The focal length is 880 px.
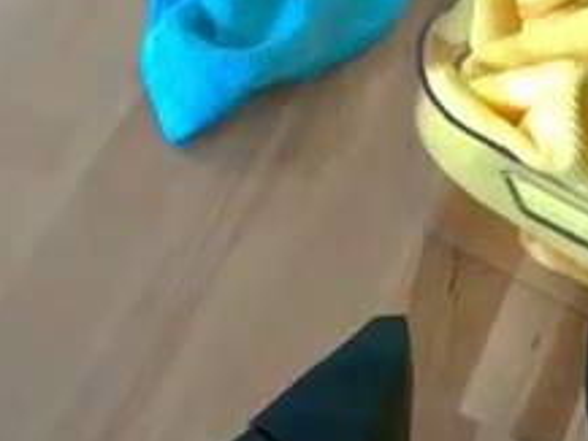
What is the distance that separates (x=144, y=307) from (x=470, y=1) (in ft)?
0.565

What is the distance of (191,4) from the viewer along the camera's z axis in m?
0.388

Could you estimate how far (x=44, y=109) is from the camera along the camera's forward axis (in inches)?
15.25

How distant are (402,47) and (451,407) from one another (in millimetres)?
168

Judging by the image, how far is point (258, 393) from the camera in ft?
1.132

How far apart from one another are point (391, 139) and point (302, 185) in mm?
46

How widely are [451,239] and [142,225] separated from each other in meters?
0.128

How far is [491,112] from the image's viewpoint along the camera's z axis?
0.281 metres

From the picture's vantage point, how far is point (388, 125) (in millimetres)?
392

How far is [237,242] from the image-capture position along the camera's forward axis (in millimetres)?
369

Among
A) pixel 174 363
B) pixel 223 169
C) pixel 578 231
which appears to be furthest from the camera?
pixel 223 169

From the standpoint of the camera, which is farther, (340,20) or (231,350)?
(340,20)

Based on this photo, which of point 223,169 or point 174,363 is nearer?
point 174,363

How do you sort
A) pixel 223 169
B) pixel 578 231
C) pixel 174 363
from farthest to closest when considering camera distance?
1. pixel 223 169
2. pixel 174 363
3. pixel 578 231

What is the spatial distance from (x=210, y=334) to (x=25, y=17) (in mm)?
165

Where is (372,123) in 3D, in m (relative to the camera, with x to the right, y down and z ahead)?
(0.036, -0.044, 0.392)

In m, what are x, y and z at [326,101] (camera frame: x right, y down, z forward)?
(0.016, -0.053, 0.395)

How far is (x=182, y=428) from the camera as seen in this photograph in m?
0.339

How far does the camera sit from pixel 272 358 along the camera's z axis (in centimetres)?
35.1

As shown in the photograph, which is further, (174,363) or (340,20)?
(340,20)

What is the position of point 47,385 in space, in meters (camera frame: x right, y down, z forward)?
(-0.090, 0.061, 0.344)

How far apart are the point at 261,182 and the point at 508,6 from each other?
0.127 meters

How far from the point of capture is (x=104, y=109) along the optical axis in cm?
38.9
